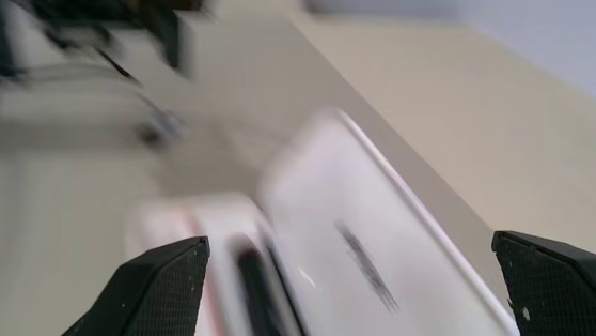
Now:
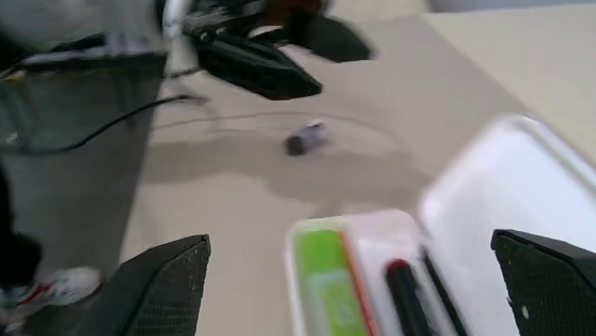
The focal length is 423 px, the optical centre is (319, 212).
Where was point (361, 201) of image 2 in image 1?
[210, 190]
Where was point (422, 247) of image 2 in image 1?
[260, 233]
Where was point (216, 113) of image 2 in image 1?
[64, 94]
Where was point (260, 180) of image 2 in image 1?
[108, 165]
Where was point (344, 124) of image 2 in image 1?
[201, 116]
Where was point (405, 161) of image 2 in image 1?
[256, 154]
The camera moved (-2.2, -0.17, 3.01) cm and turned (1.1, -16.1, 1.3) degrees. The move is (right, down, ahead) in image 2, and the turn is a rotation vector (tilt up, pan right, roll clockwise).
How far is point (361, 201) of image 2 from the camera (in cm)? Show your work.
Same point in image 1: (210, 190)
Lens distortion: small
With the camera's turn undone = (210, 190) rotated by (-1.1, 16.1, -1.3) degrees = (331, 200)
Parallax in x = 331 - 361 = -30 px
Pixels from centre = 331 - 319 = 12 px
Depth = (focal length · move right - pixels from centre · move ahead) / parallax = (423 · (-2.2) - 12 · 3.01) / (-30) = (-930.6 - 36.12) / (-30) = -966.72 / (-30) = 32.2 cm
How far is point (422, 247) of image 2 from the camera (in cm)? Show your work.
Same point in image 1: (260, 233)
Lens distortion: small
With the camera's turn undone = (260, 233) rotated by (-1.1, 16.1, -1.3) degrees = (380, 241)
Parallax in x = 380 - 422 = -42 px
Pixels from centre = 380 - 319 = 61 px
Depth = (focal length · move right - pixels from centre · move ahead) / parallax = (423 · (-2.2) - 61 · 3.01) / (-42) = (-930.6 - 183.61) / (-42) = -1114.21 / (-42) = 26.5 cm
